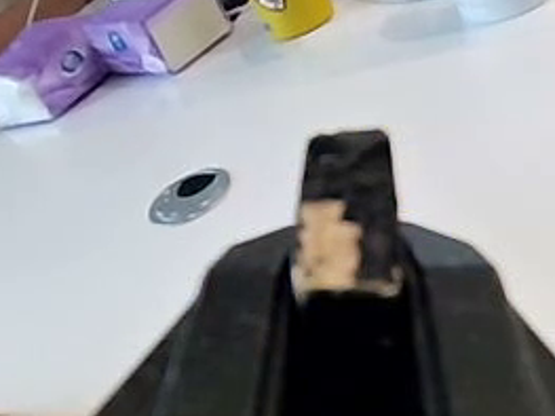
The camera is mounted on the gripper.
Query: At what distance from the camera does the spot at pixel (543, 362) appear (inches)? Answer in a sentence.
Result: The estimated depth of the spot at pixel (543, 362) from the camera is 2.5 inches.
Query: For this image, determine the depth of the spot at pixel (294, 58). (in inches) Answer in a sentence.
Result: Looking through the camera, the spot at pixel (294, 58) is about 21.8 inches away.
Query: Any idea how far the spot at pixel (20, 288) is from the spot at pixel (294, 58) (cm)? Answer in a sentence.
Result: The spot at pixel (20, 288) and the spot at pixel (294, 58) sit about 28.5 centimetres from each other.
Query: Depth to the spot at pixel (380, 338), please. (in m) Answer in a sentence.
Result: In camera coordinates, the spot at pixel (380, 338) has a depth of 0.071 metres.
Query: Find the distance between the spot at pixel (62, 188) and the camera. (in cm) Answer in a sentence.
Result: From the lens, the spot at pixel (62, 188) is about 52.5 centimetres away.
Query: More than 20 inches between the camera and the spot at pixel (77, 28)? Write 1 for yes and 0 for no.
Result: 1
